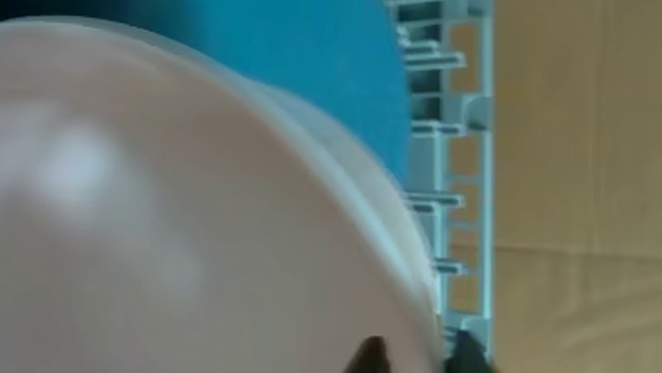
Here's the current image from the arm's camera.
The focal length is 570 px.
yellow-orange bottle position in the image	Not visible
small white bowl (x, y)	(113, 246)
